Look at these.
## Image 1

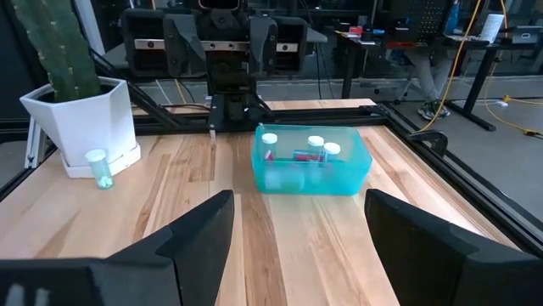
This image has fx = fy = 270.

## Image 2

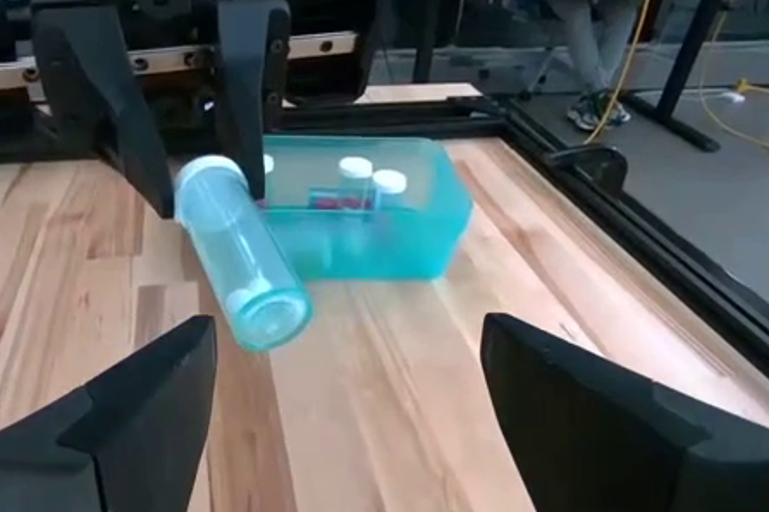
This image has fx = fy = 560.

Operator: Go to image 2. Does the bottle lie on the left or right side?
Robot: left
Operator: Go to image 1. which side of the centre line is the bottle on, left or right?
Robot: left
